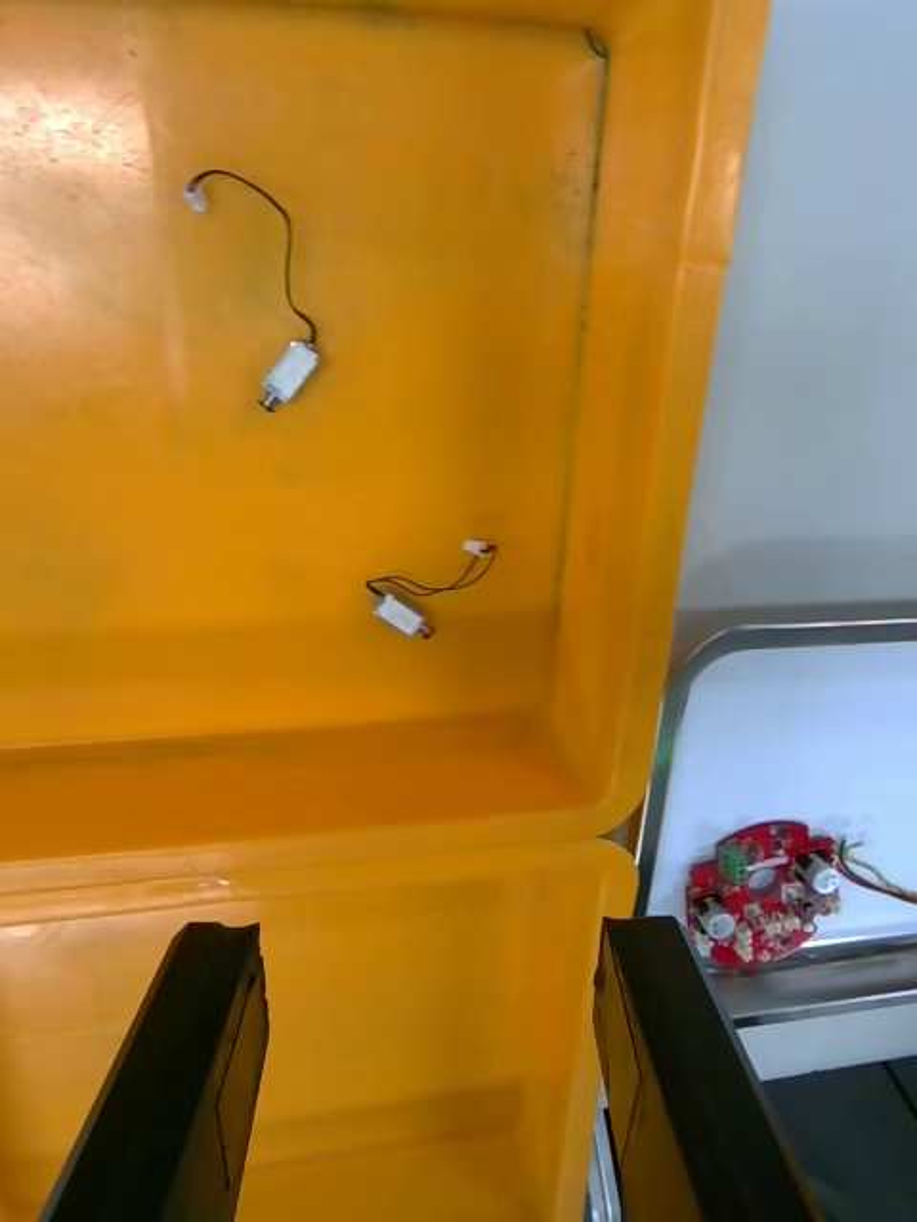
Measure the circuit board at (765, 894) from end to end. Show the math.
True size ≈ 8.1 cm
Endpoints: (687, 900), (838, 889)
Apparent size = √((838 − 687)² + (900 − 889)²) = 151 px
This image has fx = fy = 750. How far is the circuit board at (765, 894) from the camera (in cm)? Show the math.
Depth = focal length × true size / apparent size = 750 × 8.1 / 151 = 40.2 cm
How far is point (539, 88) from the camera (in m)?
0.257
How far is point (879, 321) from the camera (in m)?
0.310
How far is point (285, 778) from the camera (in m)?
0.311
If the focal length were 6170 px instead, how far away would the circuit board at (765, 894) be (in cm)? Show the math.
Depth = focal length × true size / apparent size = 6170 × 8.1 / 151 = 331.0 cm
